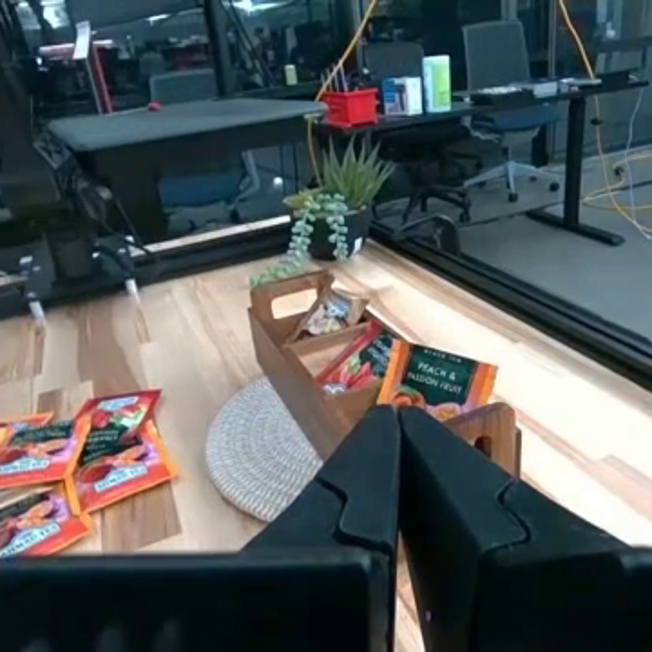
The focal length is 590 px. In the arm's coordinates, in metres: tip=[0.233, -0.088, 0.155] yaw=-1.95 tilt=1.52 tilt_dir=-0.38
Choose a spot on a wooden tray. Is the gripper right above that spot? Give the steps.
Wooden tray: pixel (326, 413)
Where the gripper would land: below the image
Gap right in the image ≈ -0.038 m
Gap up in the image ≈ 0.197 m
Image right, in the arm's axes = (cos(yaw), sin(yaw)) = (cos(-1.95), sin(-1.95)) = (-0.370, -0.929)
Image up, in the arm's axes = (-sin(yaw), cos(yaw)) = (0.929, -0.370)
Move = gap right · image right + gap up · image up = -0.038 · (-0.370, -0.929) + 0.197 · (0.929, -0.370) = (0.197, -0.038) m
Goal = tip + move = (0.233, -0.088) + (0.197, -0.038) = (0.430, -0.126) m
Distance to move = √(0.197² + (-0.038)²) = 0.201 m
Lined up (within 0.02 m)? 0.201 ≥ 0.02, so no
